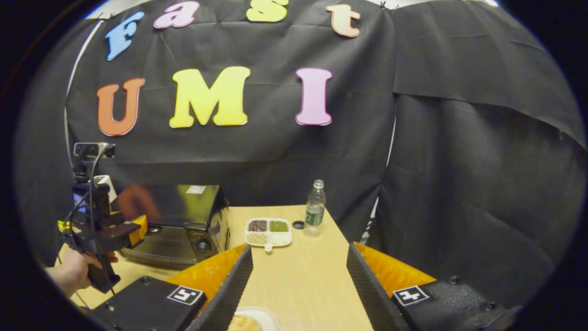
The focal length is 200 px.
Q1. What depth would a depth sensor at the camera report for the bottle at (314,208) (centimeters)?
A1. 58.5

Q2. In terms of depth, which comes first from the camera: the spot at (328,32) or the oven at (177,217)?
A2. oven at (177,217)

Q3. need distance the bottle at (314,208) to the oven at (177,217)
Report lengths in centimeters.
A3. 39.8

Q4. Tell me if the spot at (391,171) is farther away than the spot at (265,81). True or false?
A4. True.

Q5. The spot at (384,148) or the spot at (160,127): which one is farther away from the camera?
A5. spot at (384,148)

